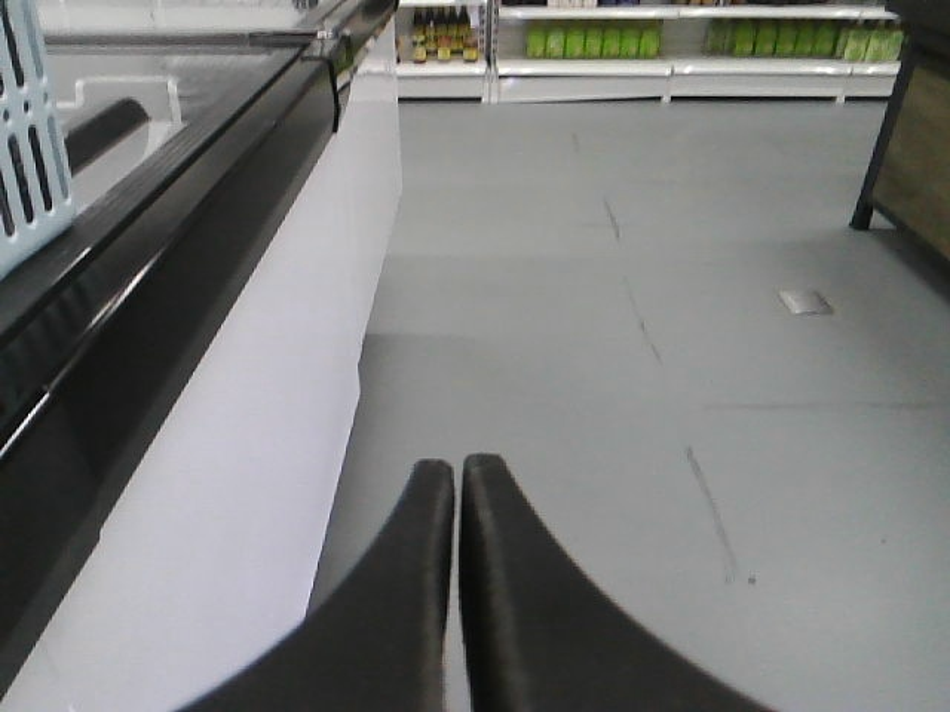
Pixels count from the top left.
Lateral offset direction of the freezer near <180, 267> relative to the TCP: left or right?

left

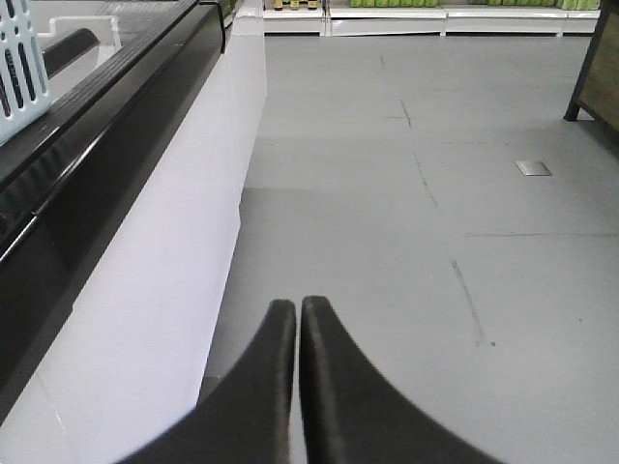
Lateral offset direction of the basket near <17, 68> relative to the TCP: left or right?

left

